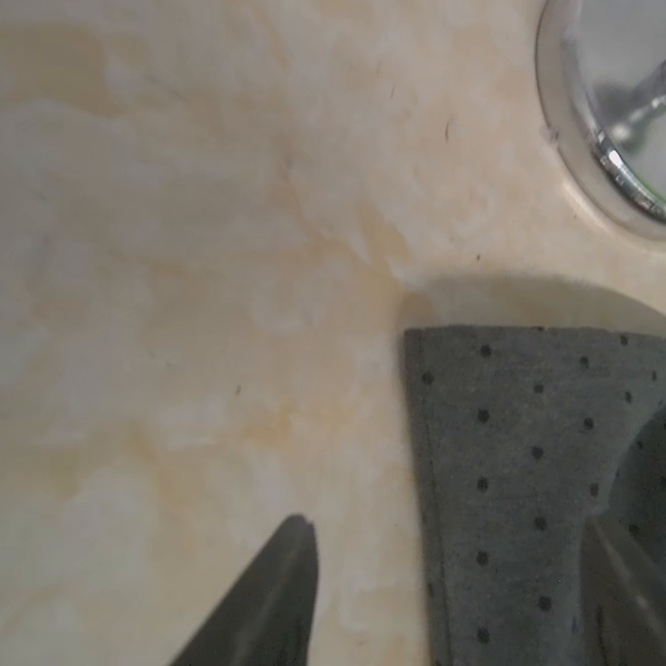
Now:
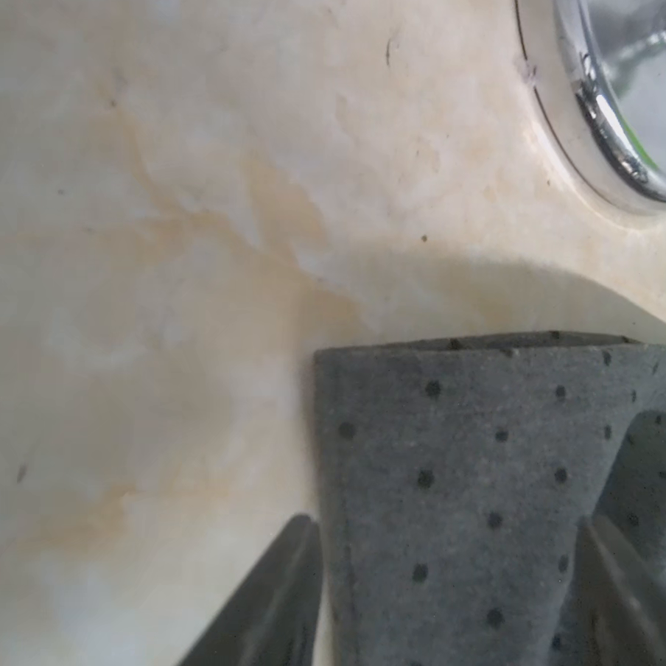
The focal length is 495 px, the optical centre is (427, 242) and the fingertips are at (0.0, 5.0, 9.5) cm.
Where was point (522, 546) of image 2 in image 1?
[560, 473]
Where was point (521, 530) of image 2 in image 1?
[558, 461]
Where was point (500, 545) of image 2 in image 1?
[542, 471]
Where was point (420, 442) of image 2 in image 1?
[478, 388]
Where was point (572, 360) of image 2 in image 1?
[593, 338]
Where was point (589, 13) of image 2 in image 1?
[593, 90]
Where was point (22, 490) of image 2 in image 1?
[238, 400]
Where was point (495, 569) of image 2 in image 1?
[539, 488]
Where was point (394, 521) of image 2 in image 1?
[462, 443]
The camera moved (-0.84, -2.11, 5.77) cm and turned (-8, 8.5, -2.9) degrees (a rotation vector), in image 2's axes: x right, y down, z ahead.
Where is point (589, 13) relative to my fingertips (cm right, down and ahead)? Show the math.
Match in image 1: (593, 90)
Lens distortion: small
Corrected for the turn = (593, 90) rotated by (8, -8.5, 2.9) degrees = (530, 25)
Disparity in x = 530 - 589 = -59 px
Pixels from centre = 530 - 427 = 103 px
Depth = (focal length × move right - pixels from centre × move ahead) / disparity = (495 × (-0.84) - 103 × 5.77) / (-59) = (-415.8 - 594.31) / (-59) = -1010.11 / (-59) = 17.1 cm
Right of the camera ≈ 5.6 cm
Down from the camera ≈ -7.4 cm
From the fingertips = (right, down, depth) - fingertips = (5.6, -7.4, 17.1) - (0.0, 5.0, 9.5) = (5.6, -12.4, 7.6) cm
Between the fingers? no
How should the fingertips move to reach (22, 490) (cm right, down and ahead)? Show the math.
Match in image 1: (238, 400)
Lens distortion: small
Corrected for the turn = (238, 400) rotated by (8, -8.5, 2.9) degrees = (150, 323)
Disparity in y = 323 - 490 = -167 px
Pixels from centre = 323 - 242 = 81 px
Depth = (focal length × move down - pixels from centre × move ahead) / disparity = (495 × (-2.11) - 81 × 5.77) / (-167) = (-1044.45 - 467.37) / (-167) = -1511.82 / (-167) = 9.1 cm
Right of the camera ≈ -7.5 cm
Down from the camera ≈ 4.2 cm
From the fingertips = (right, down, depth) - fingertips = (-7.5, 4.2, 9.1) - (0.0, 5.0, 9.5) = (-7.5, -0.8, -0.4) cm
Between the fingers? no
